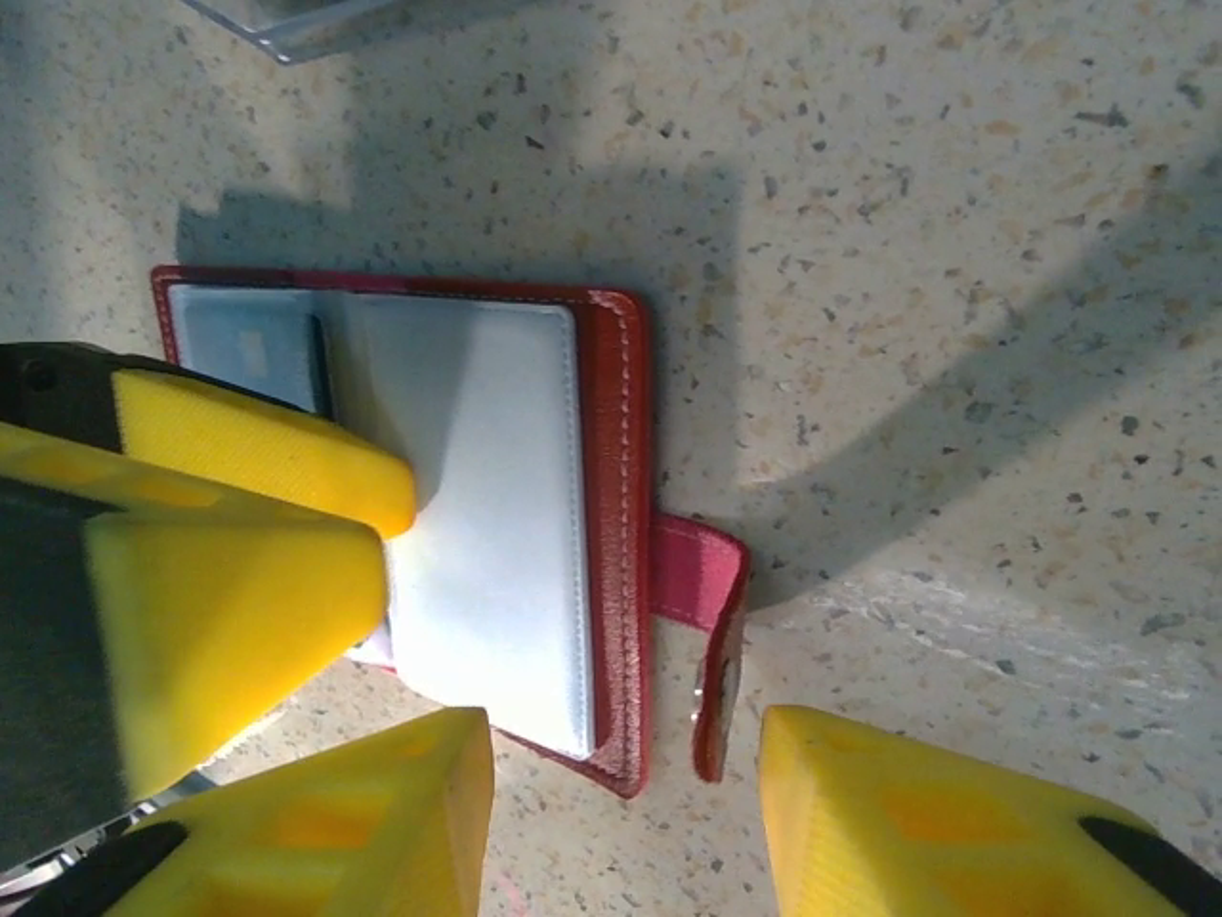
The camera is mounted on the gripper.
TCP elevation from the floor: 0.05 m.
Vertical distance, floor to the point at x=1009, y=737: 0.00 m.
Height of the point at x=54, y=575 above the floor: 0.09 m.
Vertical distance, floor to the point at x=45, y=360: 0.05 m.
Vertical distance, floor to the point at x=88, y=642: 0.09 m.
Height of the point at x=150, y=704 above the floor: 0.08 m.
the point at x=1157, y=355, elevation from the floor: 0.00 m.
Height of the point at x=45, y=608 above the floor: 0.09 m.
